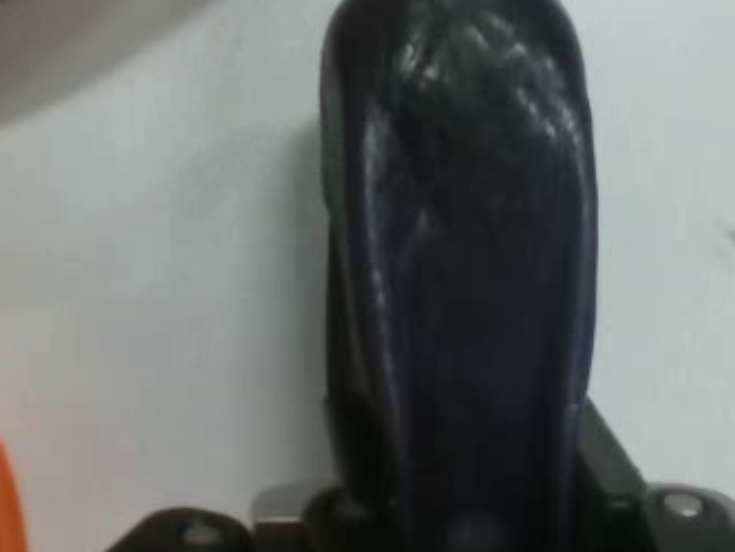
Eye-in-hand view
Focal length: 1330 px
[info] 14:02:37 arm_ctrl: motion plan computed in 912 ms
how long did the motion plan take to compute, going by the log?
912 ms
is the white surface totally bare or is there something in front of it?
something's in front of it
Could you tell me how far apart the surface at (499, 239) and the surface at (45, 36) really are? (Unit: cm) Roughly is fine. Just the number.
12
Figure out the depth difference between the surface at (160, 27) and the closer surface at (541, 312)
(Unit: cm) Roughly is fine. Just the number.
9
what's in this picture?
a close-up of a shiny, dark purple, eggplant-like object over a white surface, with black gripper parts along the bottom and a bit of orange at the left edge.
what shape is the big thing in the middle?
long with a rounded end
